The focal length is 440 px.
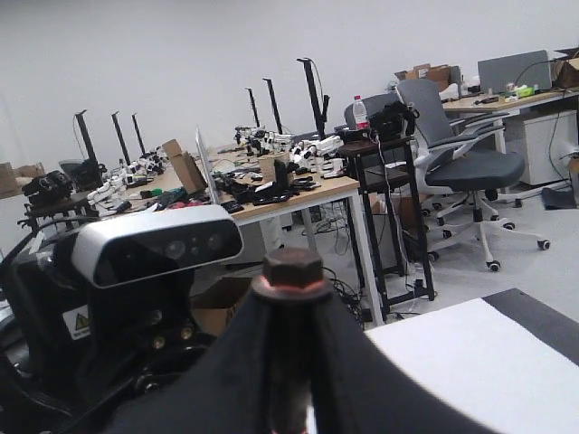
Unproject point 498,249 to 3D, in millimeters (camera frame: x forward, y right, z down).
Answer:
(2604, 1220, 309)

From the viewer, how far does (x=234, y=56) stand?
383.8 centimetres

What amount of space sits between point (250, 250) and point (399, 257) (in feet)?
3.610

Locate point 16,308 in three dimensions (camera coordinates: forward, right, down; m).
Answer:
(0.239, -0.146, 0.060)

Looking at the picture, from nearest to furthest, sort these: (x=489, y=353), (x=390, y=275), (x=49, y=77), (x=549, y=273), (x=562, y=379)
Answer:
(x=562, y=379)
(x=489, y=353)
(x=549, y=273)
(x=390, y=275)
(x=49, y=77)

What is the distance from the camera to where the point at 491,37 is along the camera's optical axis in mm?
3978

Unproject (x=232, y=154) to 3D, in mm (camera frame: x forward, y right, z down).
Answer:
(3548, -457, -337)

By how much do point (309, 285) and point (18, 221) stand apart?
3.227 meters

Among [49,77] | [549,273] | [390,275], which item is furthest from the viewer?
[49,77]

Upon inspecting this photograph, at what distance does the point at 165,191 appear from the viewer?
94.39 inches

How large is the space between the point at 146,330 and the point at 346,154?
186.1 cm

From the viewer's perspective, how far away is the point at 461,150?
280.1 centimetres

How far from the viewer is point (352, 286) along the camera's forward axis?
2504 millimetres

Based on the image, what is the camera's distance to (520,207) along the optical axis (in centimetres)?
317.3

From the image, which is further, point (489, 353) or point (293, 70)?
point (293, 70)

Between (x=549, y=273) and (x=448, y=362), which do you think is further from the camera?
(x=549, y=273)

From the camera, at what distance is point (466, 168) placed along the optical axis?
2529 millimetres

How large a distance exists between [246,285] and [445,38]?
295.2 cm

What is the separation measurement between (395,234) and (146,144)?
95.35 inches

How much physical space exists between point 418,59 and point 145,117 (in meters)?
2.471

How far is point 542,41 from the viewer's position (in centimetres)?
398.4

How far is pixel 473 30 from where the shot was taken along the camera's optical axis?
3.969m

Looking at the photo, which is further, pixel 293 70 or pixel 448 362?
pixel 293 70
